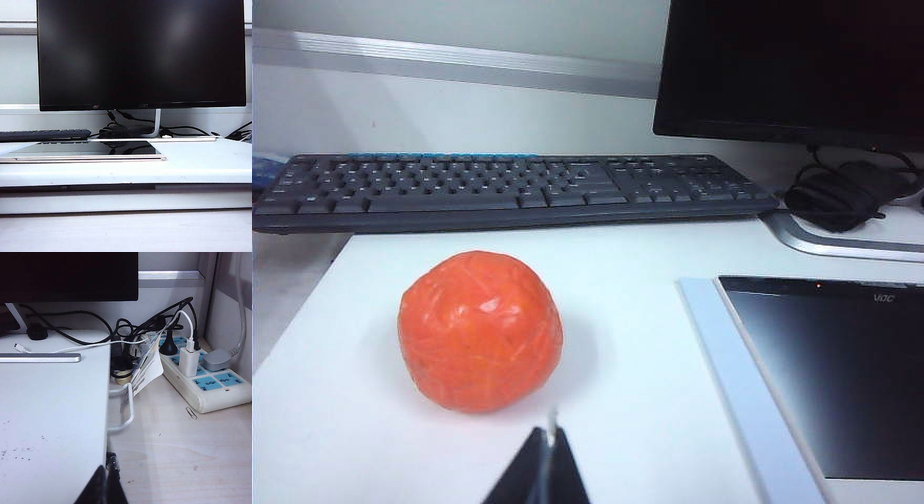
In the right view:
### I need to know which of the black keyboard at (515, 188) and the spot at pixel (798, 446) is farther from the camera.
black keyboard at (515, 188)

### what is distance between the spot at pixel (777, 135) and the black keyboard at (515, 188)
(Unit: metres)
0.231

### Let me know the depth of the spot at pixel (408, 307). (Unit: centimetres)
20.8

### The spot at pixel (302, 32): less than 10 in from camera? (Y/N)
N

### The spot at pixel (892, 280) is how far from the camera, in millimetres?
385

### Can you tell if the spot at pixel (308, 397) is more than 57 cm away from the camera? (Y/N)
N

